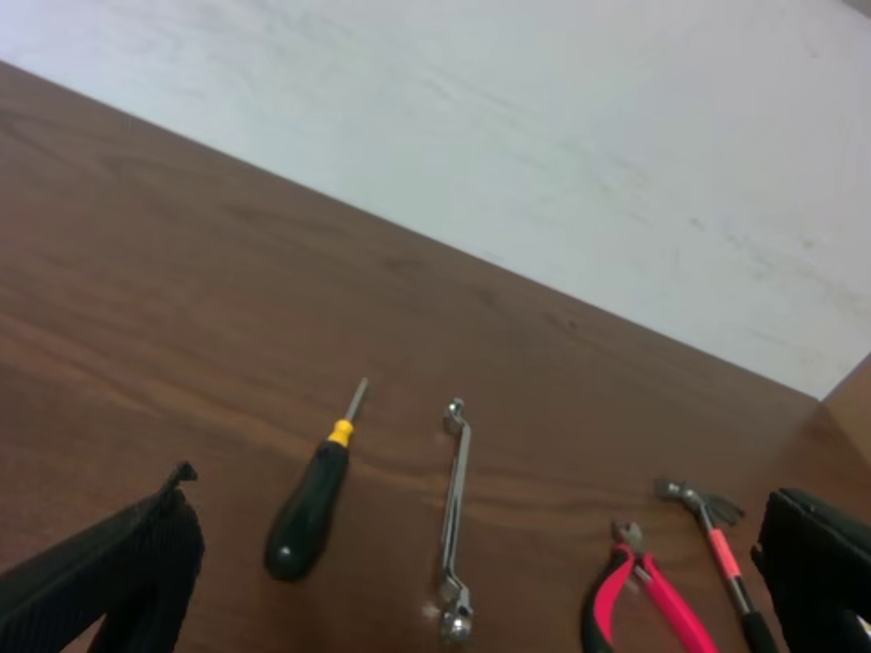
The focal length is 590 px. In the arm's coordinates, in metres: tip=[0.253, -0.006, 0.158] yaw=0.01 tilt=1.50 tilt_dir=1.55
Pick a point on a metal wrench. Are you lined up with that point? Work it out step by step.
Metal wrench: pixel (452, 590)
Going straight down, the gripper lands: below the picture
Error right in the picture: about 0.055 m
Error up in the picture: about 0.115 m
Picture right, in the arm's axes = (cos(yaw), sin(yaw)) = (cos(0.01), sin(0.01)) = (1.000, 0.010)
Picture up, in the arm's axes = (-sin(yaw), cos(yaw)) = (-0.010, 1.000)
Move = error right * picture right + error up * picture up = 0.055 * (1.000, 0.010) + 0.115 * (-0.010, 1.000) = (0.054, 0.116) m
New position = tip + move = (0.253, -0.006) + (0.054, 0.116) = (0.307, 0.110) m
Length of the move = sqrt(0.054^2 + 0.116^2) = 0.128 m
Lined up (within 0.02 m)? 0.128 >= 0.02, so no
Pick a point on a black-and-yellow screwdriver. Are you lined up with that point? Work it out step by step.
Black-and-yellow screwdriver: pixel (300, 532)
Going straight down, the gripper lands: below the picture
Error right in the picture: about -0.022 m
Error up in the picture: about 0.112 m
Picture right, in the arm's axes = (cos(yaw), sin(yaw)) = (cos(0.01), sin(0.01)) = (1.000, 0.010)
Picture up, in the arm's axes = (-sin(yaw), cos(yaw)) = (-0.010, 1.000)
Move = error right * picture right + error up * picture up = -0.022 * (1.000, 0.010) + 0.112 * (-0.010, 1.000) = (-0.023, 0.112) m
New position = tip + move = (0.253, -0.006) + (-0.023, 0.112) = (0.230, 0.106) m
Length of the move = sqrt((-0.023)^2 + 0.112^2) = 0.114 m
Lined up (within 0.02 m)? 0.114 >= 0.02, so no
